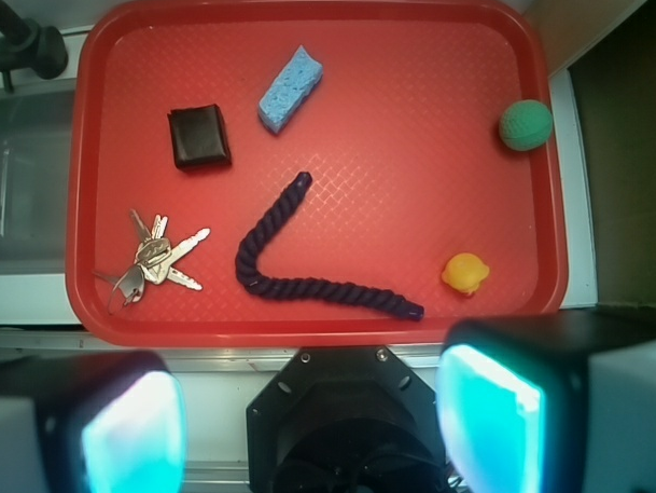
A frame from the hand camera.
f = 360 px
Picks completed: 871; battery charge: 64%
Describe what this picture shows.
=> A red tray holds a few small objects, including a bunch of keys, a piece of dark rope and a blue sponge, with a gripper's glowing fingers at the bottom of the view.
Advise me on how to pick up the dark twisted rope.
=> Grip it across its thickness near the middle bend and lift slowly, since the ends may sag.
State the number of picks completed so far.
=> 871 picks
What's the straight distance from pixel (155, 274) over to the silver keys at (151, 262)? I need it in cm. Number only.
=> 1.0
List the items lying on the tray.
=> Sponge, black block, keys, rope, green ball, small yellow object
